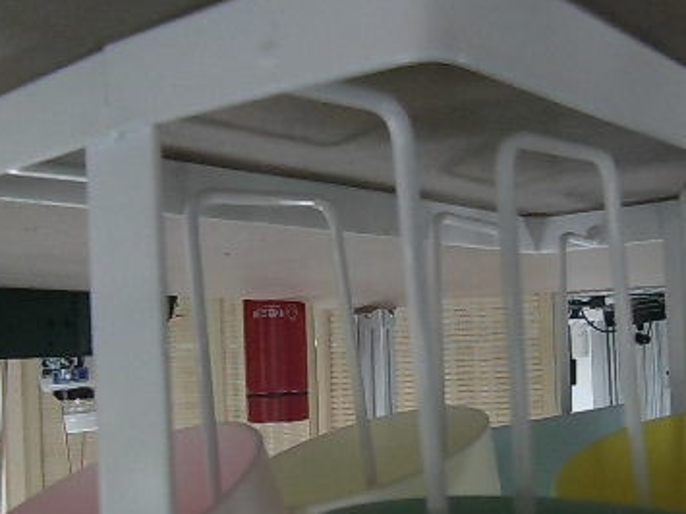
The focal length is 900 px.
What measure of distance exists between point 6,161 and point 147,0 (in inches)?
2.29

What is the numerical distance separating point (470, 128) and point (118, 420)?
0.104m

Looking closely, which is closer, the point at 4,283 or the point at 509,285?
the point at 509,285

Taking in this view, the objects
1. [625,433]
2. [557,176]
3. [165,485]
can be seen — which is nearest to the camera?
[165,485]

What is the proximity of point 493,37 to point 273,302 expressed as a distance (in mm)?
679

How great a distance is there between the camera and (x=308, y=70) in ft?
0.380

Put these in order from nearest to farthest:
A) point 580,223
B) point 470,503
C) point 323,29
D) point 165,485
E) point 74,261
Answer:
point 323,29 → point 165,485 → point 470,503 → point 580,223 → point 74,261

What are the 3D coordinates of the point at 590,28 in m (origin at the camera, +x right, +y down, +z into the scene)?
(0.035, -0.033, 0.129)

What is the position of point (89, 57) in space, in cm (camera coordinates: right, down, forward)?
(-4.0, -3.2, 15.2)

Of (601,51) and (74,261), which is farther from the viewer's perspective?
(74,261)

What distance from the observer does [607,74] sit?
0.133 m

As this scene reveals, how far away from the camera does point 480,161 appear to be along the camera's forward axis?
242mm

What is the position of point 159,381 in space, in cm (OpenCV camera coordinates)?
(-2.7, 1.9, 13.7)

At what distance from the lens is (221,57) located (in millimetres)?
128

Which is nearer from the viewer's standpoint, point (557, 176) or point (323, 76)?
point (323, 76)

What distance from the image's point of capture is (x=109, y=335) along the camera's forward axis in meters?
0.147

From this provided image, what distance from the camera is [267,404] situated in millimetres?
716

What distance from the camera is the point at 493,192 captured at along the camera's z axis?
0.290 meters

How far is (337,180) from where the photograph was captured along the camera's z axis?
0.268 m

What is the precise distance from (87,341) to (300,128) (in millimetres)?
521

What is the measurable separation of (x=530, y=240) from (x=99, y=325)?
23.5 cm

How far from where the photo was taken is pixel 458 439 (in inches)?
9.47

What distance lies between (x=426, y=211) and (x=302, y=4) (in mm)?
192
